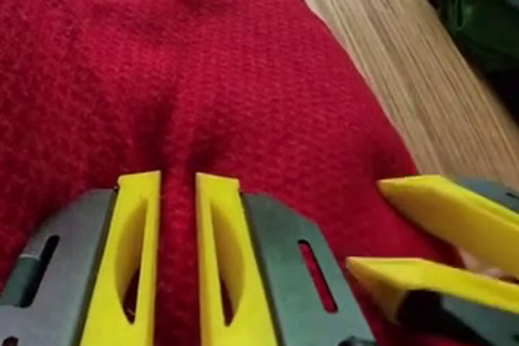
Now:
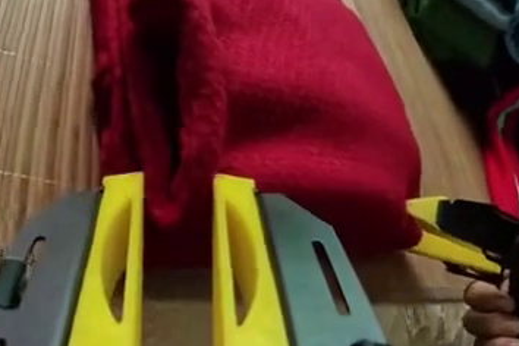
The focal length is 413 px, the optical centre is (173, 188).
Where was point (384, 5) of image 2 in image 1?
[419, 19]
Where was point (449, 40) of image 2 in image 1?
[501, 48]
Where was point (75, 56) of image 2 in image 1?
out of view
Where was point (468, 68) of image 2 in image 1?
out of view
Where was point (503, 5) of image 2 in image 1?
out of view
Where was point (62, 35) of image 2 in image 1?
out of view
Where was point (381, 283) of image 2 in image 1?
out of view
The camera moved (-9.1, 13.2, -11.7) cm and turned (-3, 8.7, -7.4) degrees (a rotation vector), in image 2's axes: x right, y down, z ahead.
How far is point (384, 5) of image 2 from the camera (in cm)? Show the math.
Same point in image 1: (419, 19)
Lens distortion: too large to triangulate
Depth by eye ~ 83.1 cm
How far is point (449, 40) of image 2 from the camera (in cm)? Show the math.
Same point in image 1: (501, 48)
Lens distortion: too large to triangulate
Depth by eye ~ 88.0 cm
